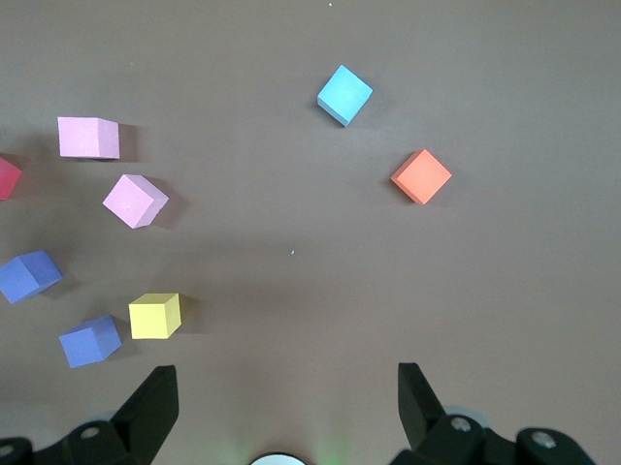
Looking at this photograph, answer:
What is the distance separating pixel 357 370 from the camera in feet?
2.241

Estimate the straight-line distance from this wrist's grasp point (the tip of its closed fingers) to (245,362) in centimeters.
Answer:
56.3

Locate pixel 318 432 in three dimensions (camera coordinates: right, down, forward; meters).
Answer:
(0.011, 0.375, 0.703)

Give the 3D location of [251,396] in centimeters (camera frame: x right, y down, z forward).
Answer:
(-11.3, 30.3, 69.6)

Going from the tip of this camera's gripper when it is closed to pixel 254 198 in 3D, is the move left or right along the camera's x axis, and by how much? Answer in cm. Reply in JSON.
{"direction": "left", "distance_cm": 8.8}

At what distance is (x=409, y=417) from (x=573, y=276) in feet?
2.172

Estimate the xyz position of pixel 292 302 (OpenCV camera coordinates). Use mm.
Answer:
(-36, 122, 667)

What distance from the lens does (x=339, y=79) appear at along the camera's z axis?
555 millimetres

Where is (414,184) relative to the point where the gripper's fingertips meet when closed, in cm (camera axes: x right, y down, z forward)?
(16.7, -13.6, 41.1)

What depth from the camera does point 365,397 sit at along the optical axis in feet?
2.266

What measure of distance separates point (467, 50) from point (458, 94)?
6.8cm

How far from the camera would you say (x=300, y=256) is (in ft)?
2.148

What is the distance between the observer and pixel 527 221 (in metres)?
0.636

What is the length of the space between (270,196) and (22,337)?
532 mm

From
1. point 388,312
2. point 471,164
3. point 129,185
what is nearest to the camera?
point 129,185

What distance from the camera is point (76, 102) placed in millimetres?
626

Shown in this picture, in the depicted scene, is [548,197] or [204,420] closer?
[548,197]

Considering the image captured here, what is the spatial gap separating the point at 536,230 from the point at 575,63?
274 millimetres

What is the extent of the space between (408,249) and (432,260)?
0.148 ft

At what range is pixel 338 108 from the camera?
56.2 cm

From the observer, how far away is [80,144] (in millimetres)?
576

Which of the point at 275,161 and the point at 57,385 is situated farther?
the point at 57,385

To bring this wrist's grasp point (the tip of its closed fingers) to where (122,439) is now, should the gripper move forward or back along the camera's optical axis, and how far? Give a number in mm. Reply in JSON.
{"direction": "back", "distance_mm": 55}

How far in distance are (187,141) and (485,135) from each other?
1.630 ft

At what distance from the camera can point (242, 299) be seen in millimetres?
669

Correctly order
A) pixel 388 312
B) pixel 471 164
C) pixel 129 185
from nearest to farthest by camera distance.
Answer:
pixel 129 185
pixel 471 164
pixel 388 312

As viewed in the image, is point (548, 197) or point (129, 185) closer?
point (129, 185)
